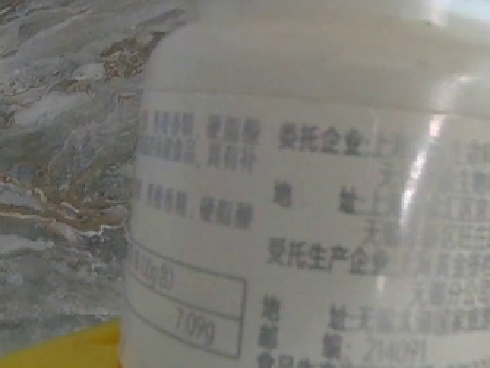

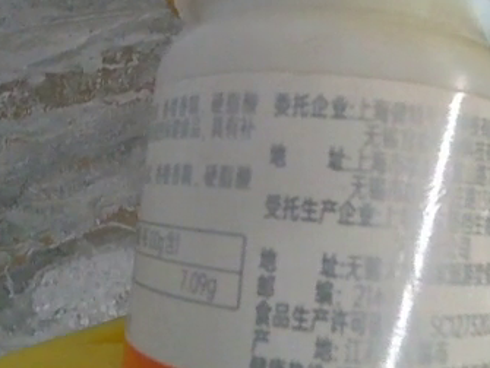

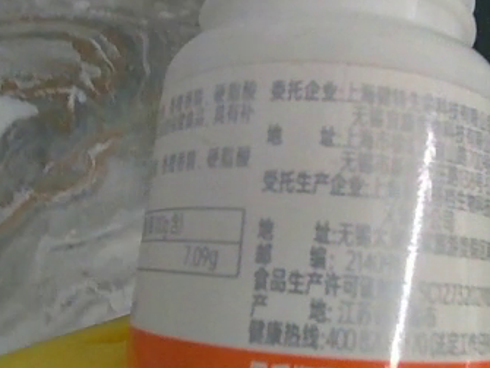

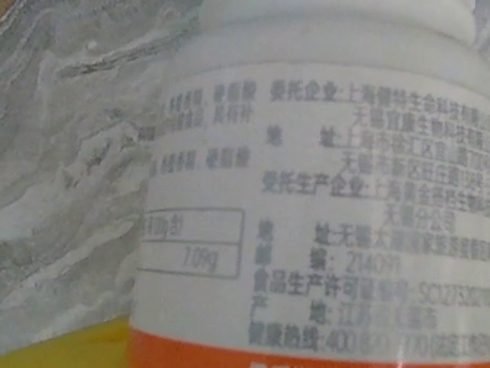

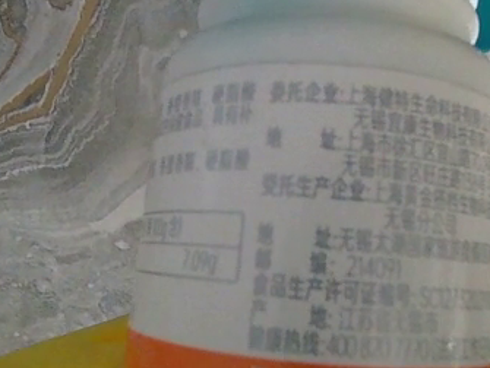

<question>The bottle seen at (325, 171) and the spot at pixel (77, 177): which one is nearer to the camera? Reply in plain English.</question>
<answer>Going with the bottle seen at (325, 171).</answer>
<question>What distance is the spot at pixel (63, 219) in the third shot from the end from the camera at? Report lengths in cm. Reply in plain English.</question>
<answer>Somewhere near 20.5 centimetres.</answer>
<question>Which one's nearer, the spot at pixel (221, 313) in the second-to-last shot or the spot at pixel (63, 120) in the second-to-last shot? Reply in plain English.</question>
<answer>The spot at pixel (221, 313) in the second-to-last shot sits closer.</answer>
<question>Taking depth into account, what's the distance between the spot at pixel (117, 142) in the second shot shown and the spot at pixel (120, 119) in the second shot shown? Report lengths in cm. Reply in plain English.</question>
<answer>~1.7 centimetres</answer>
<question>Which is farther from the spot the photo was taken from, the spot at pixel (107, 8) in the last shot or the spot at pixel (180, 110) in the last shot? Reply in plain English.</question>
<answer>That's the spot at pixel (107, 8) in the last shot.</answer>
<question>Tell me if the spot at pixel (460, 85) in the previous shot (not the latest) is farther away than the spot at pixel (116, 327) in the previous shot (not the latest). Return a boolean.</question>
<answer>False</answer>
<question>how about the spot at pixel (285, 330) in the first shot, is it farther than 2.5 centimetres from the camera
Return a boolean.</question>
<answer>True</answer>
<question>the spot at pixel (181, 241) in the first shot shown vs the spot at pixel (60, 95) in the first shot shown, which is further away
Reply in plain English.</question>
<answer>The spot at pixel (60, 95) in the first shot shown, it's more distant.</answer>
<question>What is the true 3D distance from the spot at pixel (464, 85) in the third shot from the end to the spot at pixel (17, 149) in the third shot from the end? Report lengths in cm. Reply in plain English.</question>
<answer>Close to 18.3 centimetres.</answer>
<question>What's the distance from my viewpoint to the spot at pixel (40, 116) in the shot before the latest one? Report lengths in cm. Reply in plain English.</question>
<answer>Approximately 12.1 centimetres.</answer>
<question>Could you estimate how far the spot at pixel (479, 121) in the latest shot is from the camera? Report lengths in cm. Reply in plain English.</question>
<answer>Its depth is about 6.0 centimetres.</answer>
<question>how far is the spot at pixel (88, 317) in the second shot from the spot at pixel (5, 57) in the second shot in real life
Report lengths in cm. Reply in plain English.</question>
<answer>Around 16.8 centimetres, point to point.</answer>
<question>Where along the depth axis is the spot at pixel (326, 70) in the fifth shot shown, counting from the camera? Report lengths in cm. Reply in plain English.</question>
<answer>Around 5.6 centimetres.</answer>
